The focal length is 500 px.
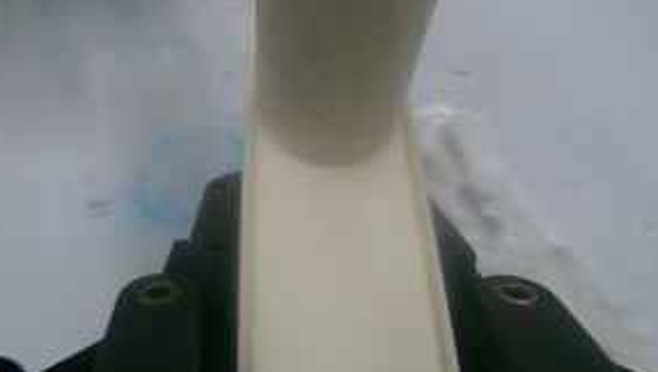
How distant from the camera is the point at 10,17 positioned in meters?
0.217

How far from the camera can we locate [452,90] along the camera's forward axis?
21.1 centimetres

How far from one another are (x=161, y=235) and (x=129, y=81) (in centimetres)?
7.5

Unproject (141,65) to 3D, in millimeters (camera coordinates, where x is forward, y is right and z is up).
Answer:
(206, -80, 52)

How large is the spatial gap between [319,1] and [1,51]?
201 millimetres

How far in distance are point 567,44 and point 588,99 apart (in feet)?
0.105

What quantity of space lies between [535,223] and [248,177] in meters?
0.125

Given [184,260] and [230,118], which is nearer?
[184,260]

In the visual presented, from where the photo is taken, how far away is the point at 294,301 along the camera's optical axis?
74 mm

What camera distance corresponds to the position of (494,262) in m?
0.169

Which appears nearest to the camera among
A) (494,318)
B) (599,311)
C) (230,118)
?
(494,318)

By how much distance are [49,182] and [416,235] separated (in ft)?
0.481

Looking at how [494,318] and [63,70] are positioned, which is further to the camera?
[63,70]

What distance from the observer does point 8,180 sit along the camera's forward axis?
0.171 metres

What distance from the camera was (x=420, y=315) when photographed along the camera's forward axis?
0.074 metres

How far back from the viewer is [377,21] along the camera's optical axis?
0.233 ft

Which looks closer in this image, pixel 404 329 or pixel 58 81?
pixel 404 329

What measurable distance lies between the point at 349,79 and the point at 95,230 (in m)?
0.122

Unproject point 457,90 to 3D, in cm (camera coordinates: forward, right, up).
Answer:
(21.1, 5.1, 3.9)

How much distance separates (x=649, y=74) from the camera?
0.737 ft

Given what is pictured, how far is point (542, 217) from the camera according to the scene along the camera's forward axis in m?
0.179

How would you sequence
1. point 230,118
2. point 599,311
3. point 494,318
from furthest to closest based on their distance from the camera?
1. point 230,118
2. point 599,311
3. point 494,318

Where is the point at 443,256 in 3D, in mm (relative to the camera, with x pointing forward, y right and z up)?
(84, 19, -12)
